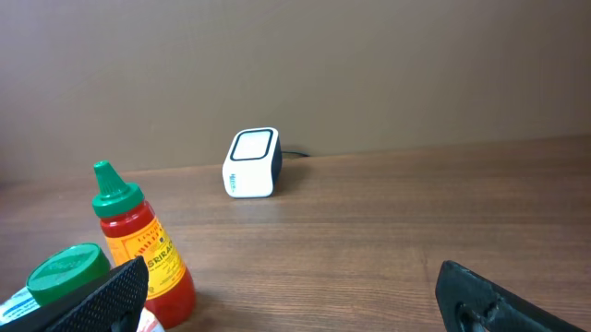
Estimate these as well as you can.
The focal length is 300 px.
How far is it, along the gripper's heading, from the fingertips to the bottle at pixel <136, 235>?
About 5.6 inches.

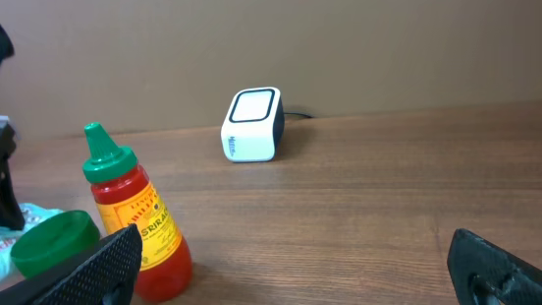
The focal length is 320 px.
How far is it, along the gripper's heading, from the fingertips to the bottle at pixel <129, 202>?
About 5.6 inches.

